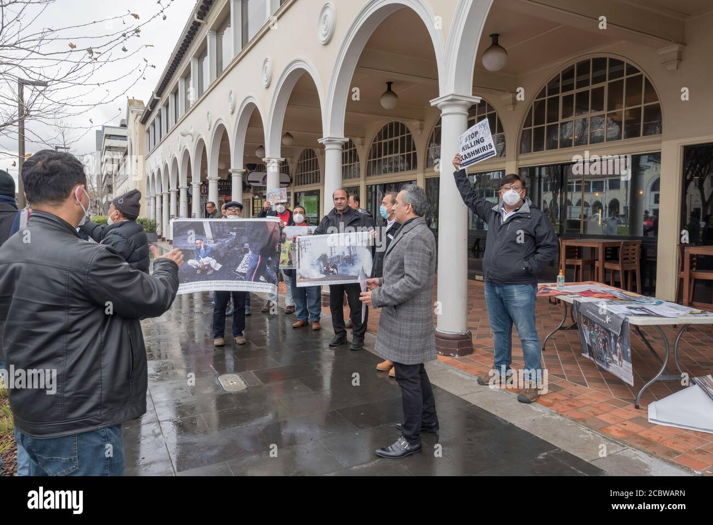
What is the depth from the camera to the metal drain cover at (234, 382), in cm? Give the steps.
Edge pixels: (219, 384), (244, 381)
Physical span across the view ≈ 26.2 cm
Span in pixels = sqrt((244 - 219)^2 + (384 - 381)^2) = 25 px
Focal length ≈ 470 px
Distance = focal length * physical span / span in pixels = 470 * 26.2 / 25 = 492.6 cm
